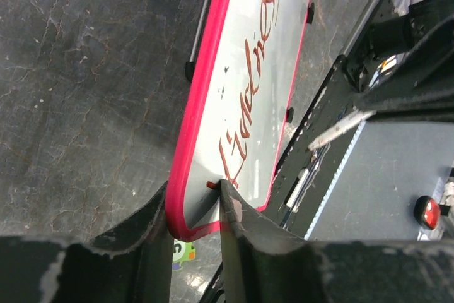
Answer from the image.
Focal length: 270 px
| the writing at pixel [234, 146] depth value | 16.1cm |
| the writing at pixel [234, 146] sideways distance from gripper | right 2.2cm |
